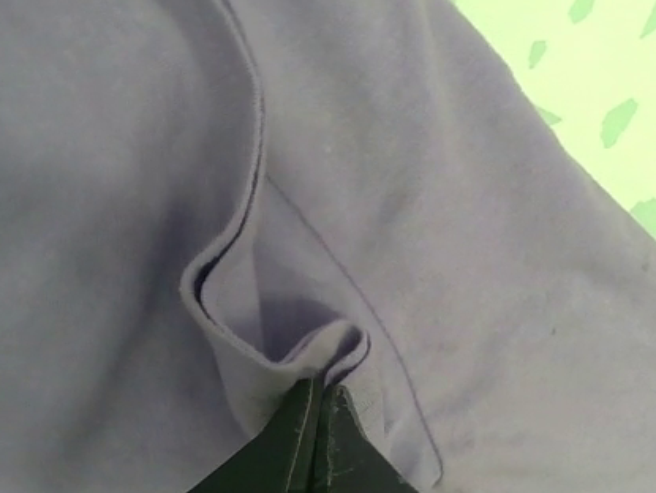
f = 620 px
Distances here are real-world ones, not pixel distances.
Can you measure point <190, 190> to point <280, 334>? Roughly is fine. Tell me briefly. Just about 4 centimetres.
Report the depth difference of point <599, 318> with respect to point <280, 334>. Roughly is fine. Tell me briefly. Point <599, 318> is 4 centimetres farther back.
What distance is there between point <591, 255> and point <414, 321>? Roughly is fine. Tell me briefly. Around 6 centimetres, point to point.
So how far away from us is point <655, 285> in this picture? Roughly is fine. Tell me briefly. It's 20 centimetres away.
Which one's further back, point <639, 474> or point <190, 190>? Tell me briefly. Looks like point <639, 474>.
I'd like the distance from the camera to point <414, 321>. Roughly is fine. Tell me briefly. Estimated at 17 centimetres.
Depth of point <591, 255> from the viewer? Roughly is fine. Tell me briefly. I'd say 19 centimetres.
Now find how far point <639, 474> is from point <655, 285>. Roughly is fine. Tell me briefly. Looks like 8 centimetres.
